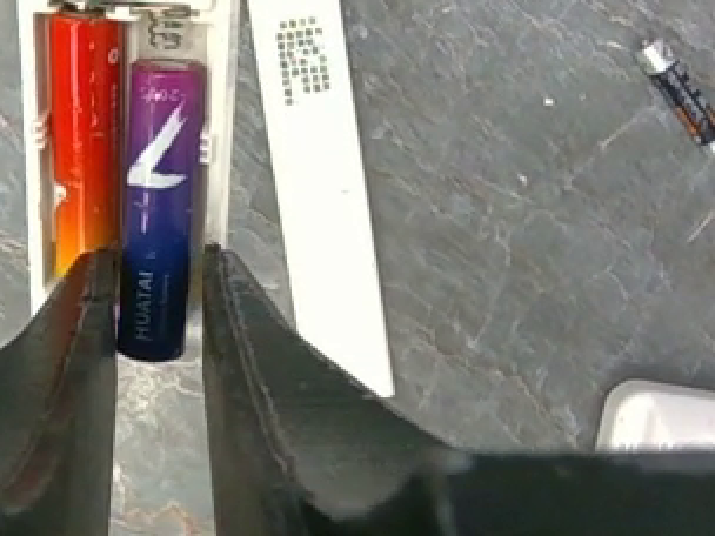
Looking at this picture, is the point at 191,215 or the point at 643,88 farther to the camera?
the point at 643,88

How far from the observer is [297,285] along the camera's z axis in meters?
0.34

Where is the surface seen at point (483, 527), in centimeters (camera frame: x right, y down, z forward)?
(0.4, 0.8, 3.5)

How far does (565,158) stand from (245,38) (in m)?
0.11

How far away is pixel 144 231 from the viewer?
0.446 ft

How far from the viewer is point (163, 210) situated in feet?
0.44

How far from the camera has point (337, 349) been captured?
345 mm

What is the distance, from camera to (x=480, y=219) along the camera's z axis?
345 millimetres

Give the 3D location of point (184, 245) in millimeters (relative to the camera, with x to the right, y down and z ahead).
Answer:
(-24, -3, 139)

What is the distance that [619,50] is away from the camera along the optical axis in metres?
0.34

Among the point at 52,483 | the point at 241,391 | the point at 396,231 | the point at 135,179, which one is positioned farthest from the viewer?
the point at 396,231

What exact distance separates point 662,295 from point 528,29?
9.9 centimetres

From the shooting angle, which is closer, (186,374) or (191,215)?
(191,215)

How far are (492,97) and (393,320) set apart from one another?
8.0 centimetres

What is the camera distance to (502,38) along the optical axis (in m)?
0.33

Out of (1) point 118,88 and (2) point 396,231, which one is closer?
(1) point 118,88

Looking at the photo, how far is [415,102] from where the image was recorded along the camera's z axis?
1.094 ft

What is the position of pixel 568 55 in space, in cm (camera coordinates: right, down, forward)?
(6.6, -6.9, 33.9)

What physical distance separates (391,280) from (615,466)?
30.7 centimetres

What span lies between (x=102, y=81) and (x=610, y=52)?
0.24 m

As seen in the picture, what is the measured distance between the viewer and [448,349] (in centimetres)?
35.2

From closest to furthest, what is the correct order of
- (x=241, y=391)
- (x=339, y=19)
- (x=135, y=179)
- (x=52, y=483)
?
(x=52, y=483) < (x=241, y=391) < (x=135, y=179) < (x=339, y=19)

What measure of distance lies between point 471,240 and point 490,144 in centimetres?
3.2
